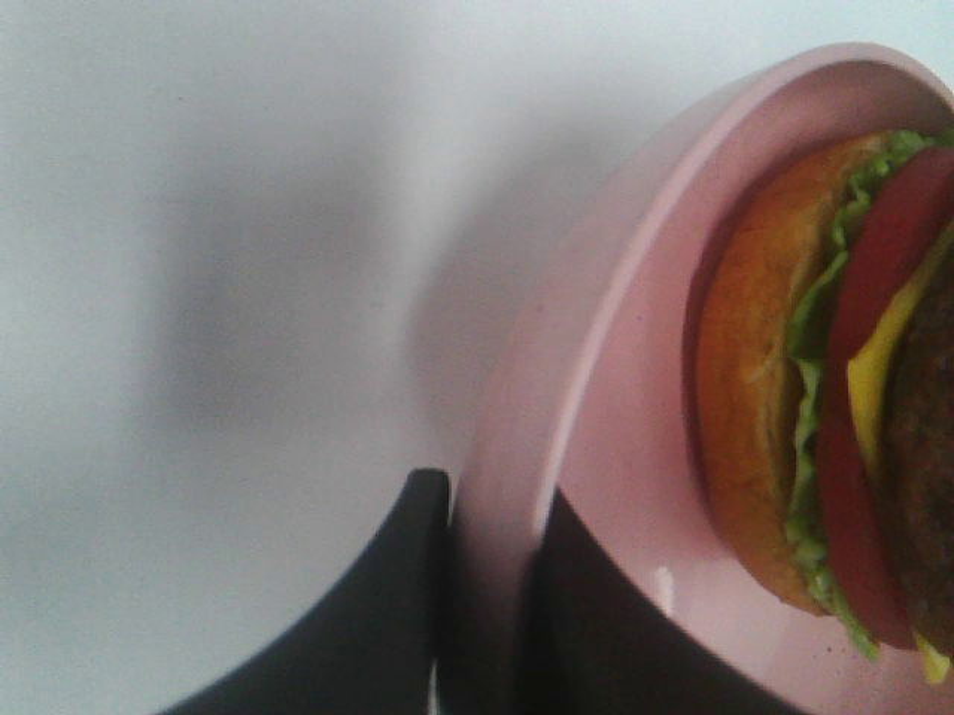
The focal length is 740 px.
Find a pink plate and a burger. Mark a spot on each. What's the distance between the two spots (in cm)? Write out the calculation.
Pink plate: pixel (604, 301), depth ≈ 8.9 cm
Burger: pixel (823, 358), depth ≈ 13.2 cm
Gap across the image ≈ 4.6 cm
Depth gap = 13.2 - 8.9 = 4.3 cm
Distance = √(gap across the image² + depth gap²) = √(4.6² + 4.3²) = 6.3 cm
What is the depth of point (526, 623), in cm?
8.7
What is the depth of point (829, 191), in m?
0.14
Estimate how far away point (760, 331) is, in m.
0.14
